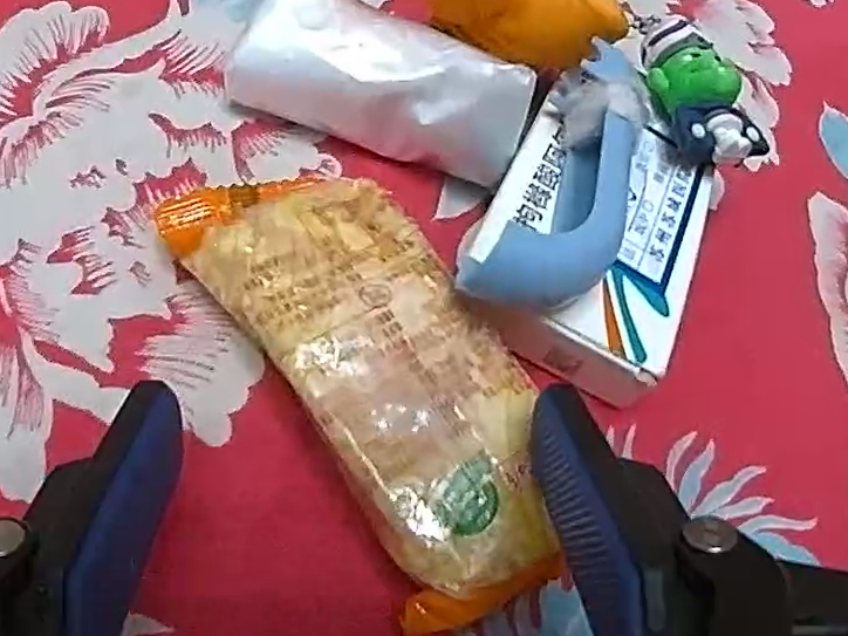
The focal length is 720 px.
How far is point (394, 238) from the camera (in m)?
0.146
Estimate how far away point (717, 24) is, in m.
0.246
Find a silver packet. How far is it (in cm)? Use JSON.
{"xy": [385, 80], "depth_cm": 16.1}
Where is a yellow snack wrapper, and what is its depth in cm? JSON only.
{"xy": [361, 373], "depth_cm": 12.7}
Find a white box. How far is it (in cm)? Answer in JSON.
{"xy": [609, 257], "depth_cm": 13.3}
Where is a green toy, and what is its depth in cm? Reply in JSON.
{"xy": [697, 97], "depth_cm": 16.9}
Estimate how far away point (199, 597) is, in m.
0.116
